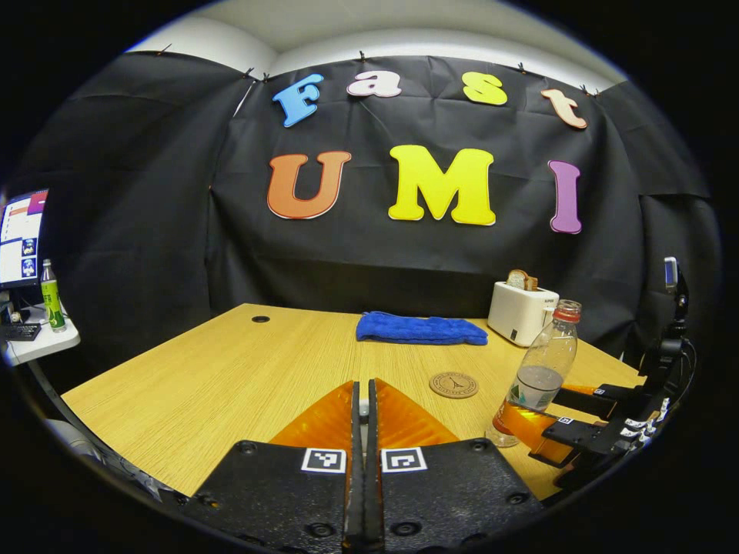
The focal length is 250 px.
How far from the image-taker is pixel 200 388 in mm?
274

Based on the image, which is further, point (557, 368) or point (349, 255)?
point (349, 255)

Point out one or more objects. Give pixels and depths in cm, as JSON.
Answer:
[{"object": "coaster", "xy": [454, 384], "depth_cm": 36.7}]

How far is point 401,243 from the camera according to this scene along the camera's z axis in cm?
73.3

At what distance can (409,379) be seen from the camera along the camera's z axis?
1.284 feet

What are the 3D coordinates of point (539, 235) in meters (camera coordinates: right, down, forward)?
(0.550, -0.155, 0.650)

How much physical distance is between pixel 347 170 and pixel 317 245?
0.310 m

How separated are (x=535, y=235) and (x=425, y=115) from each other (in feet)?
1.998

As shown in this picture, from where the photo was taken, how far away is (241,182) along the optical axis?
0.785m

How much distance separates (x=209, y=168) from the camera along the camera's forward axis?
0.745 m

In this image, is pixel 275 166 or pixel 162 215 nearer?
pixel 162 215

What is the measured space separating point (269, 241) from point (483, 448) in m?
0.844

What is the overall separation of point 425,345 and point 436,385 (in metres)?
0.187

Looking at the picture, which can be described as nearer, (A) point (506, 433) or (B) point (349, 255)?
(A) point (506, 433)

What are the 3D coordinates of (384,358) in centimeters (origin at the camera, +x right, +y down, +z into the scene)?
(3.1, 18.8, 47.1)

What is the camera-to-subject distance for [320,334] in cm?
57.9

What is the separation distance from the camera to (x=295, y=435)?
0.081m

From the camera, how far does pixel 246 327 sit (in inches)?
22.11
